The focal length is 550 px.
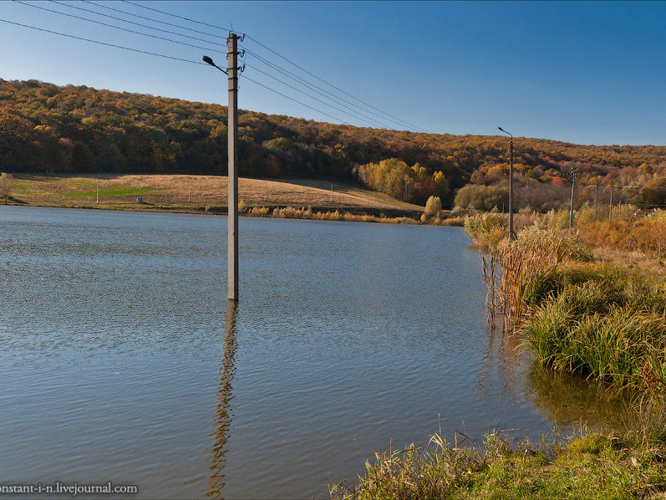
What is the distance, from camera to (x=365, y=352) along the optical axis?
10.2 meters

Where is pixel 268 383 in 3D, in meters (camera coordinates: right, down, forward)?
(-0.94, 1.95, 8.06)

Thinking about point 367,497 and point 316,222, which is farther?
point 316,222

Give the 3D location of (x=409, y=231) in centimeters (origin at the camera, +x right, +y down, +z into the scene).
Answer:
(844, -208, 6094)

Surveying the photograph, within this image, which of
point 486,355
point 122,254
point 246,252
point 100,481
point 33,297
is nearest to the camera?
point 100,481

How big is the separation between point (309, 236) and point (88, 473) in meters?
38.2

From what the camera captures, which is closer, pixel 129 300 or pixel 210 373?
pixel 210 373

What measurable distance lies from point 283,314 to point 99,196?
235 feet

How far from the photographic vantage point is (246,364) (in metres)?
8.96

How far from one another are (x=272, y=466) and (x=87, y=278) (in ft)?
45.1

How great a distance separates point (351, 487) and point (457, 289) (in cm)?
1478

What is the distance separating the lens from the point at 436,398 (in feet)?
25.6

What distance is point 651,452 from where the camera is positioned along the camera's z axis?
4761mm

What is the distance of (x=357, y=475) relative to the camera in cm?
528

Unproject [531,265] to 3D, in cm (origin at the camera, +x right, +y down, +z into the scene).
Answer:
(455, 36, 1253)

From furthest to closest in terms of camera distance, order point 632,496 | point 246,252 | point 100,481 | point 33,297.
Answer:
1. point 246,252
2. point 33,297
3. point 100,481
4. point 632,496

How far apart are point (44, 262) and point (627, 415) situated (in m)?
19.4

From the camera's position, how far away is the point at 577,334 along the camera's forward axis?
9240mm

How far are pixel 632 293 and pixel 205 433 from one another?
8.89 meters

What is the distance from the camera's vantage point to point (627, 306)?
392 inches

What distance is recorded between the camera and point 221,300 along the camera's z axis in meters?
14.8

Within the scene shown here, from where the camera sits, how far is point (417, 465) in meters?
5.22

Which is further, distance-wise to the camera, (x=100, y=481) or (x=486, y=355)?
(x=486, y=355)
